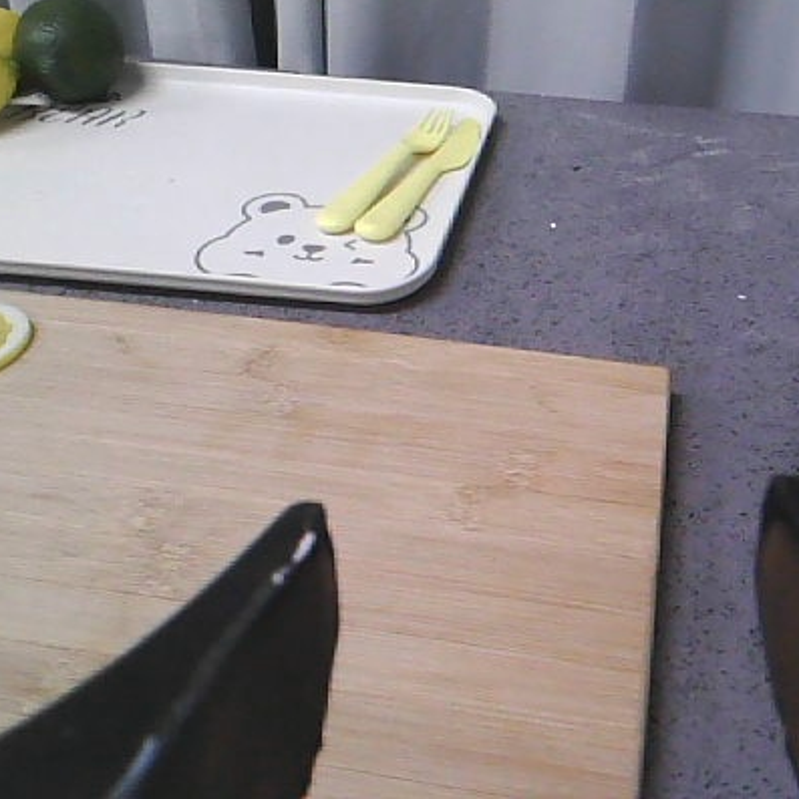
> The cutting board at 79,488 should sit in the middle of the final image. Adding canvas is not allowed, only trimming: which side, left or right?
Right.
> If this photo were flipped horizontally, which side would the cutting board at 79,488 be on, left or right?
Right.
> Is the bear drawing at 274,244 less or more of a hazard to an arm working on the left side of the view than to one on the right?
More.
